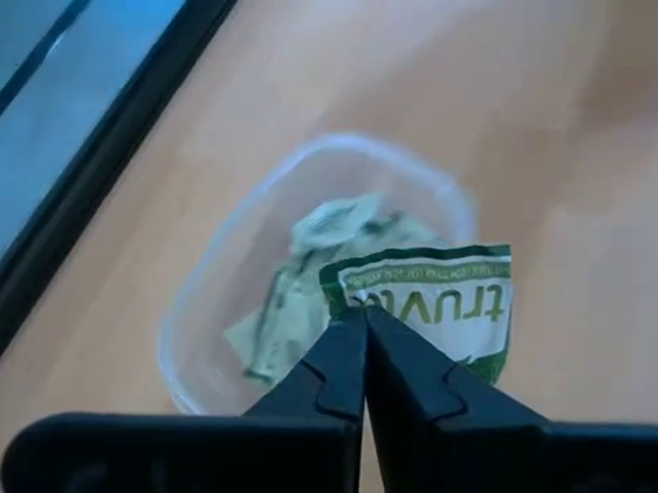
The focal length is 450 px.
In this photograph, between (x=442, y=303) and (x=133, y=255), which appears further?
(x=133, y=255)

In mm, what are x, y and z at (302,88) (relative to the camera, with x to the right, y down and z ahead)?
(-18, -106, 297)

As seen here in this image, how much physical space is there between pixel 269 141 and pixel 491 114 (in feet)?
0.46

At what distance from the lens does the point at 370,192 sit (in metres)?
0.24

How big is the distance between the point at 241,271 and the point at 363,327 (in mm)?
165

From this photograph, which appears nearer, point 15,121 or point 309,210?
point 309,210

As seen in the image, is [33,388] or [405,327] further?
[33,388]

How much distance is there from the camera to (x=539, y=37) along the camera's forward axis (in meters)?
0.30

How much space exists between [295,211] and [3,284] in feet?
0.56

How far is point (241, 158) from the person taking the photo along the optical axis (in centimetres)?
27.9

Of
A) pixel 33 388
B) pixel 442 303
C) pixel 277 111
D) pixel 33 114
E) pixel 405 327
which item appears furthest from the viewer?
pixel 33 114

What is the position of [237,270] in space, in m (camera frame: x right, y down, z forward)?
(-0.051, 0.013, 0.247)

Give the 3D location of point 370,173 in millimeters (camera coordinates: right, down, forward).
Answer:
(22, -39, 240)

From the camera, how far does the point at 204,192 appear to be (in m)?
0.27

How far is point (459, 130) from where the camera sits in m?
0.28

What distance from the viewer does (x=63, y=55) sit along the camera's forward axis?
1.17 m

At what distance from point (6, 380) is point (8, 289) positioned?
0.05 meters

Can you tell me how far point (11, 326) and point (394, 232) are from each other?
220mm

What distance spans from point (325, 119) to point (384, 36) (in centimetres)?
8.0

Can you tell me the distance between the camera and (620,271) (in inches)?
9.40

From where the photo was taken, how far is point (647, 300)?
23.3 centimetres

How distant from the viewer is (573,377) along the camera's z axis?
221 millimetres

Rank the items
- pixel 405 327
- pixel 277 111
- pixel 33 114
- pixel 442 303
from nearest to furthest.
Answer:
pixel 405 327
pixel 442 303
pixel 277 111
pixel 33 114
